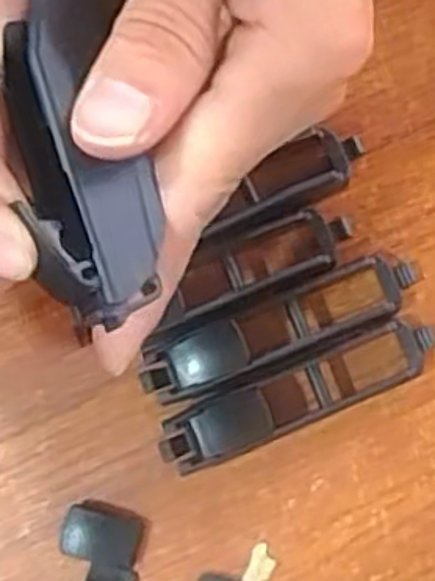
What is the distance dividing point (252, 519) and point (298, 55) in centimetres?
13.6

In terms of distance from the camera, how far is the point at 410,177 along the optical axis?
0.853ft

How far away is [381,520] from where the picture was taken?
9.97 inches

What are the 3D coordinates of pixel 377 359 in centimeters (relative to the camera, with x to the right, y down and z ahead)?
(4.5, 1.9, 25.6)

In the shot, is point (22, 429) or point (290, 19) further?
point (22, 429)

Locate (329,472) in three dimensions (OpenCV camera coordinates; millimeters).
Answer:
(31, 49, 255)

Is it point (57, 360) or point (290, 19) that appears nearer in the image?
point (290, 19)

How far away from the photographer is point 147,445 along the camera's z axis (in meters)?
0.261

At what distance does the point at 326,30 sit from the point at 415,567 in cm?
15.1

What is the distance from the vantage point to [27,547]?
0.262m

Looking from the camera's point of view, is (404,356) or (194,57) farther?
(404,356)

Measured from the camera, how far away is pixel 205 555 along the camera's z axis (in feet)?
0.842

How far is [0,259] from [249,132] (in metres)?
0.051

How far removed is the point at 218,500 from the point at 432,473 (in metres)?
0.059

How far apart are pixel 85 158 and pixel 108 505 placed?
118 millimetres

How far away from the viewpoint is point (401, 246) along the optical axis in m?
0.257

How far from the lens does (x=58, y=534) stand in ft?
0.853

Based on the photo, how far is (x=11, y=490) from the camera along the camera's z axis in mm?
264

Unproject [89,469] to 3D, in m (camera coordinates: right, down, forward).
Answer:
(-0.034, 0.048, 0.262)

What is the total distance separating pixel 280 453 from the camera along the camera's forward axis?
0.839 ft
